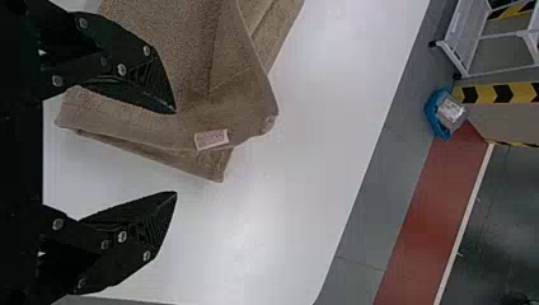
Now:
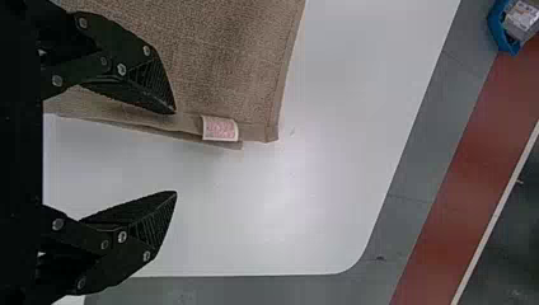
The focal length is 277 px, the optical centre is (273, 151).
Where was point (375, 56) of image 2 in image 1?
[332, 124]
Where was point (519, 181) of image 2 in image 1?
[459, 253]
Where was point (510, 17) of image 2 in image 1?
[441, 110]
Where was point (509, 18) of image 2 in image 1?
[440, 111]
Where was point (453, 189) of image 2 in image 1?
[402, 258]
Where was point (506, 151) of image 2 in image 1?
[446, 225]
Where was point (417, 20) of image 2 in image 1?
[364, 102]
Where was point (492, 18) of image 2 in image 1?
[428, 109]
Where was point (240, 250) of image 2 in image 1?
[204, 285]
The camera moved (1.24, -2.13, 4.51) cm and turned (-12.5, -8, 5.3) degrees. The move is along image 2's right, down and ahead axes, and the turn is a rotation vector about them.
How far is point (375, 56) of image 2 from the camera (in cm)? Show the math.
In image 1: (332, 124)
Lens distortion: small
Without the rotation = (332, 124) rotated by (12.5, 8, -5.3) degrees = (372, 50)
Disparity in y = 50 - 56 = -6 px, too small to triangulate
Depth by eye ≈ 28.1 cm
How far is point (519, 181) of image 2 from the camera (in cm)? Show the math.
In image 1: (459, 253)
Lens distortion: small
Without the rotation = (459, 253) rotated by (12.5, 8, -5.3) degrees = (516, 176)
Disparity in y = 176 - 181 = -5 px, too small to triangulate
Depth by eye ≈ 222.7 cm
